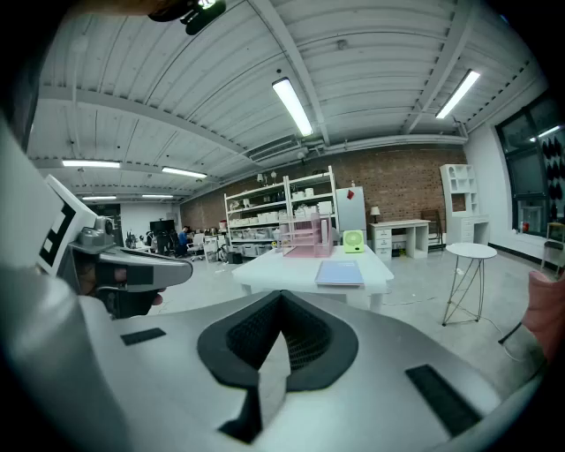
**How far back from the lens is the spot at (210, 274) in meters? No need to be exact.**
2.8 metres

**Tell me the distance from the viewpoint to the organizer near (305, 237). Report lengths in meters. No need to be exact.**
0.9 metres

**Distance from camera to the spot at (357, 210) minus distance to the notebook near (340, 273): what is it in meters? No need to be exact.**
1.8 metres

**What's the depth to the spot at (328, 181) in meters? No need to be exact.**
3.0 metres

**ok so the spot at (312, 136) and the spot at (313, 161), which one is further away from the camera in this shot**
The spot at (313, 161)

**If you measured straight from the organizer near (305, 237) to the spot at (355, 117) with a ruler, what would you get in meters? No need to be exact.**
2.9 metres

